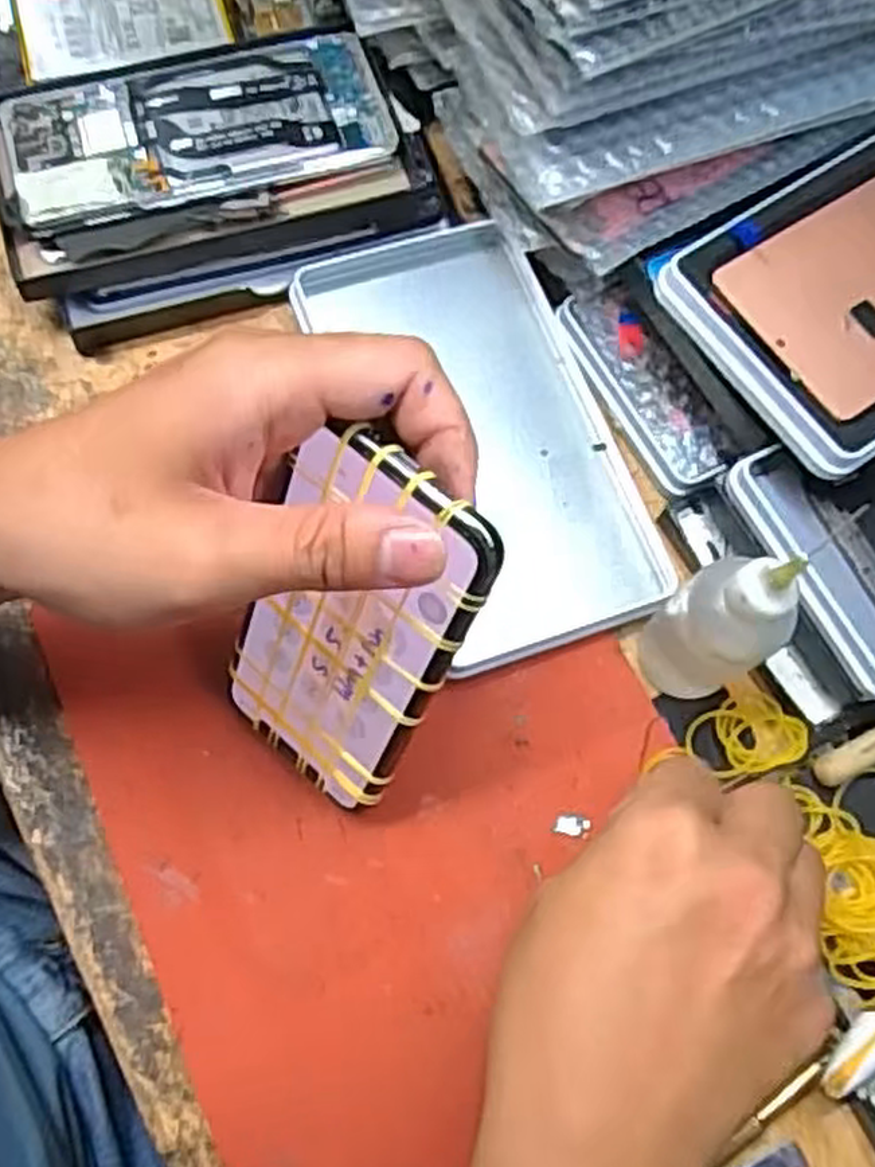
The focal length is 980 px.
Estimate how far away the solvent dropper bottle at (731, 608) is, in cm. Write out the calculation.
Edges: (632, 663), (836, 665)
True size across the line of sight ~ 6.8 cm
Size in the image = sqrt((836 - 632)**2 + (665 - 663)**2) = 204 px
Depth = focal length * true size / size in the image = 980 * 6.8 / 204 = 32.7 cm
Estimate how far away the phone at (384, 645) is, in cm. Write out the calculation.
Edges: (421, 469), (277, 748)
True size across the line of sight ~ 9.7 cm
Size in the image = sqrt((421 - 277)**2 + (748 - 469)**2) = 314 px
Depth = focal length * true size / size in the image = 980 * 9.7 / 314 = 30.3 cm
